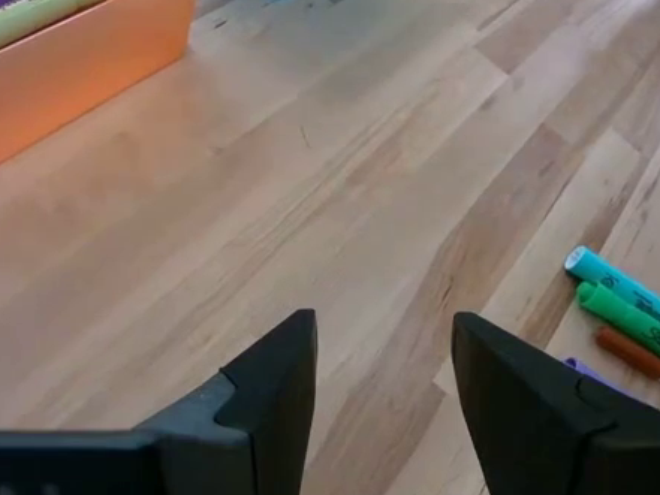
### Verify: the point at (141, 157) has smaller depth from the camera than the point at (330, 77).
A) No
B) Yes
B) Yes

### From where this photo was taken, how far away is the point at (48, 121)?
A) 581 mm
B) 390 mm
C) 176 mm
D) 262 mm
D) 262 mm

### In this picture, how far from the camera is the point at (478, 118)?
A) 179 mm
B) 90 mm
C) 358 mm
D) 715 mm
C) 358 mm

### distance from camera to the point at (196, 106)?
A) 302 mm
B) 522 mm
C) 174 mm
A) 302 mm

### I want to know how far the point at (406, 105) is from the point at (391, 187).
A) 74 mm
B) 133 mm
A) 74 mm

